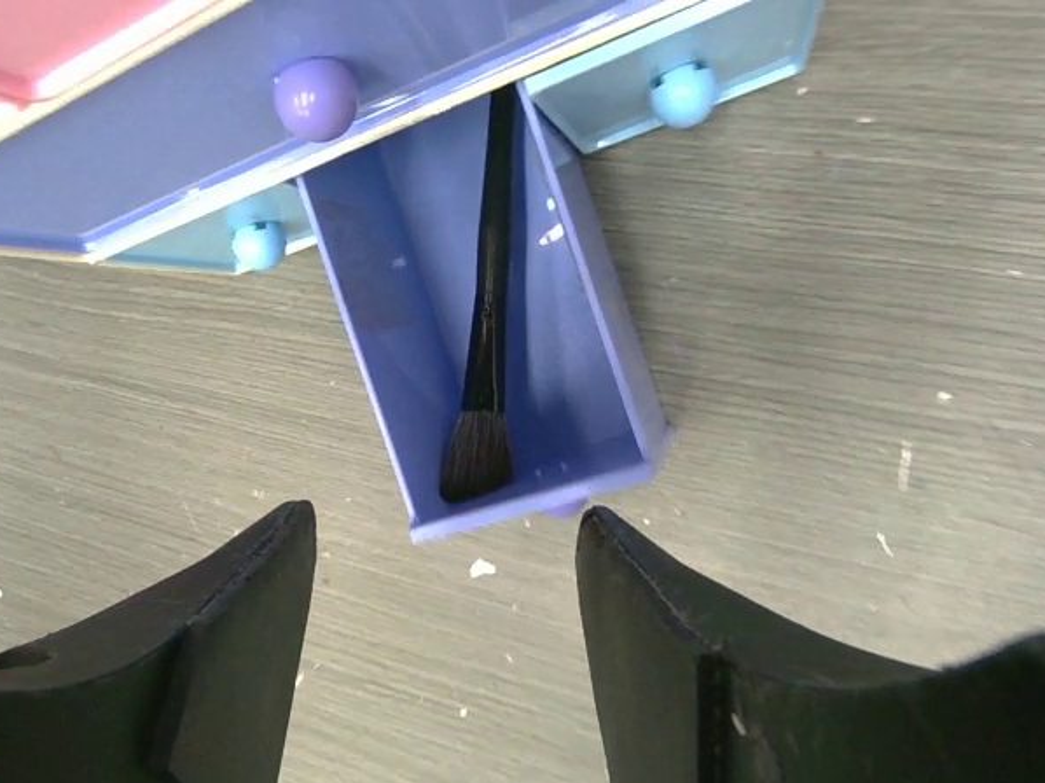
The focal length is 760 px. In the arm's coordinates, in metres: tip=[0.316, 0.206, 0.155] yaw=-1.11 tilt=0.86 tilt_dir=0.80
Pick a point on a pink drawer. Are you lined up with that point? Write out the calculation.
Pink drawer: at (14, 48)
Where the gripper would land if lowered straight down: (558, 462)
Error right in the picture ≈ -0.065 m
Error up in the picture ≈ 0.086 m
Picture right, in the arm's axes = (cos(yaw), sin(yaw)) = (cos(-1.11), sin(-1.11)) = (0.445, -0.896)
Picture up, in the arm's axes = (-sin(yaw), cos(yaw)) = (0.896, 0.445)
Move = error right × picture right + error up × picture up = -0.065 × (0.445, -0.896) + 0.086 × (0.896, 0.445) = (0.048, 0.097) m
Target = tip + move = (0.316, 0.206) + (0.048, 0.097) = (0.364, 0.303) m
Length of the move = √(0.048² + 0.097²) = 0.108 m
Lined up (within 0.02 m)? 0.108 ≥ 0.02, so no
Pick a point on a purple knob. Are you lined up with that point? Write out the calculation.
Purple knob: at (318, 83)
Where the gripper would land if lowered straight down: (558, 462)
Error right in the picture ≈ -0.032 m
Error up in the picture ≈ 0.092 m
Picture right, in the arm's axes = (cos(yaw), sin(yaw)) = (cos(-1.11), sin(-1.11)) = (0.445, -0.896)
Picture up, in the arm's axes = (-sin(yaw), cos(yaw)) = (0.896, 0.445)
Move = error right × picture right + error up × picture up = -0.032 × (0.445, -0.896) + 0.092 × (0.896, 0.445) = (0.068, 0.070) m
Target = tip + move = (0.316, 0.206) + (0.068, 0.070) = (0.384, 0.276) m
Length of the move = √(0.068² + 0.070²) = 0.098 m
Lined up (within 0.02 m)? 0.098 ≥ 0.02, so no
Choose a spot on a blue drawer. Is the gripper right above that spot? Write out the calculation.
Blue drawer: at (168, 144)
Where the gripper would land if lowered straight down: (558, 462)
Error right in the picture ≈ -0.079 m
Error up in the picture ≈ 0.086 m
Picture right, in the arm's axes = (cos(yaw), sin(yaw)) = (cos(-1.11), sin(-1.11)) = (0.445, -0.896)
Picture up, in the arm's axes = (-sin(yaw), cos(yaw)) = (0.896, 0.445)
Move = error right × picture right + error up × picture up = -0.079 × (0.445, -0.896) + 0.086 × (0.896, 0.445) = (0.042, 0.109) m
Target = tip + move = (0.316, 0.206) + (0.042, 0.109) = (0.358, 0.315) m
Length of the move = √(0.042² + 0.109²) = 0.117 m
Lined up (within 0.02 m)? 0.117 ≥ 0.02, so no
